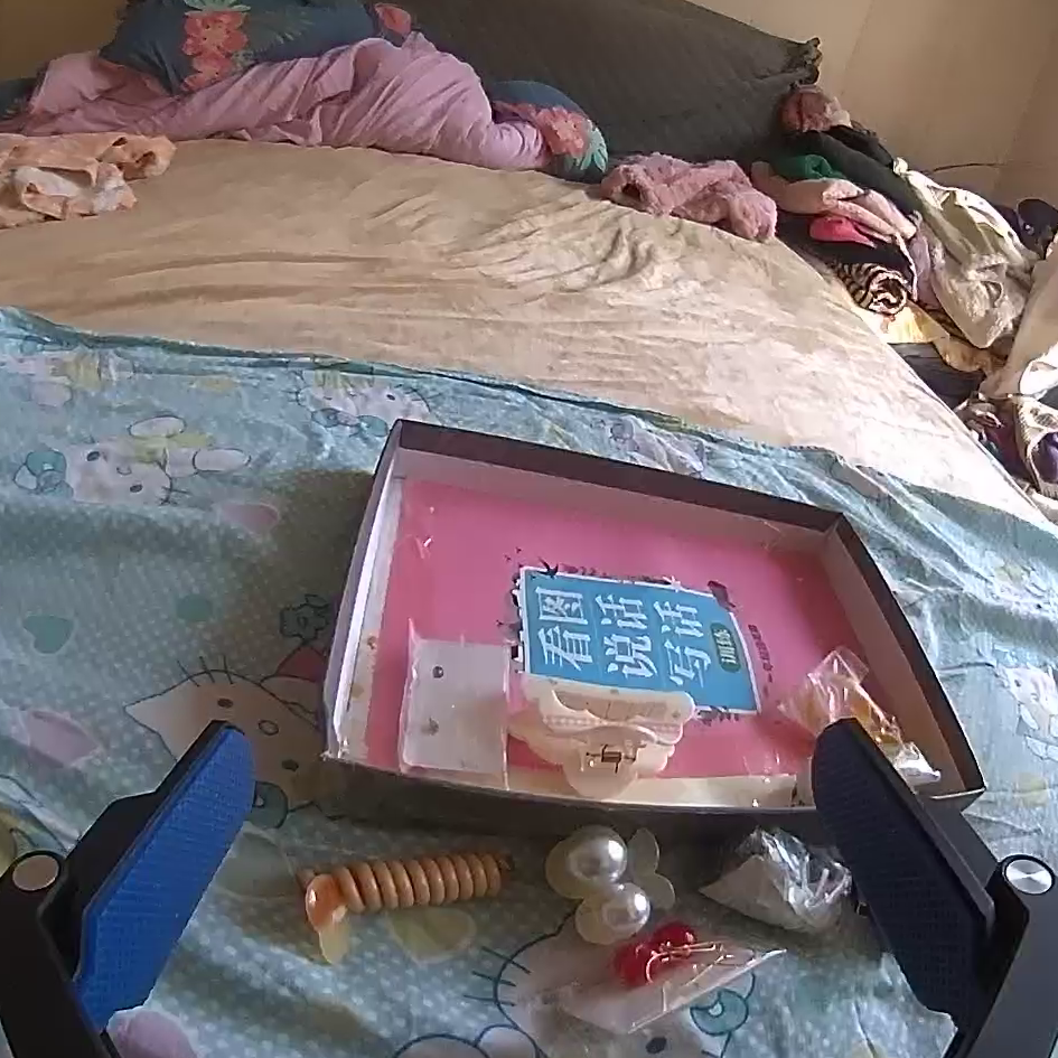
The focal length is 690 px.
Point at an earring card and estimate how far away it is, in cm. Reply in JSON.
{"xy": [458, 713], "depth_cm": 26.8}
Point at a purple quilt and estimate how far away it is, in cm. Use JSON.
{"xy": [329, 86], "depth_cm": 115.5}
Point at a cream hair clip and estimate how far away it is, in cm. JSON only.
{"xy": [598, 736], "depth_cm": 25.7}
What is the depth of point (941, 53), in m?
1.668
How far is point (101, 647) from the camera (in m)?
0.253
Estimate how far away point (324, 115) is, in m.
1.188
